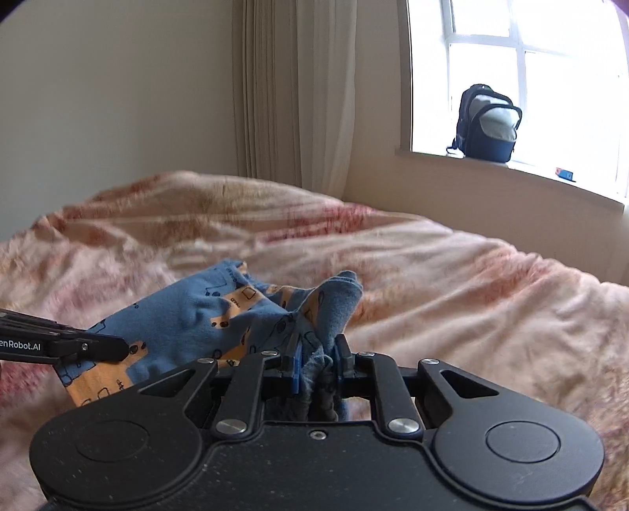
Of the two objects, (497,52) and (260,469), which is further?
(497,52)

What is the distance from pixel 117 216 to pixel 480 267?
2.309 feet

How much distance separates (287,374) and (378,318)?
0.186 m

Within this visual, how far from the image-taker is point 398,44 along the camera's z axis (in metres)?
1.209

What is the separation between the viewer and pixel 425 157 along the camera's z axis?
1.434 m

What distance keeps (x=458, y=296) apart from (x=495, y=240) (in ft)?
0.507

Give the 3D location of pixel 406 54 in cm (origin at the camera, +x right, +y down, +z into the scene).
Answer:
(47.4, -118.2, 121.8)

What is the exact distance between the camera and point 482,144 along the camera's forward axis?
127.5 centimetres

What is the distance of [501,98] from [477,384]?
1.706m

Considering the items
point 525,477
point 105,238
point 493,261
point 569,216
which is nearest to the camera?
point 525,477

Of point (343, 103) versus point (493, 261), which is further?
point (343, 103)

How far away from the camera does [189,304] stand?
226 millimetres

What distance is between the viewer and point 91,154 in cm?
134.4

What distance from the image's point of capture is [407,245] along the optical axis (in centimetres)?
36.2

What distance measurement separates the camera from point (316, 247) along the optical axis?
367mm

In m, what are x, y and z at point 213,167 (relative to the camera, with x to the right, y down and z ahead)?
(-0.820, -0.816, 2.077)

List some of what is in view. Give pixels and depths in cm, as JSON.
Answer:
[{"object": "windowsill", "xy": [534, 170], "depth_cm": 119.3}, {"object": "backpack", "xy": [488, 122], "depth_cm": 118.1}]

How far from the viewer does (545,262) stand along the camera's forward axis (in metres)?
0.301
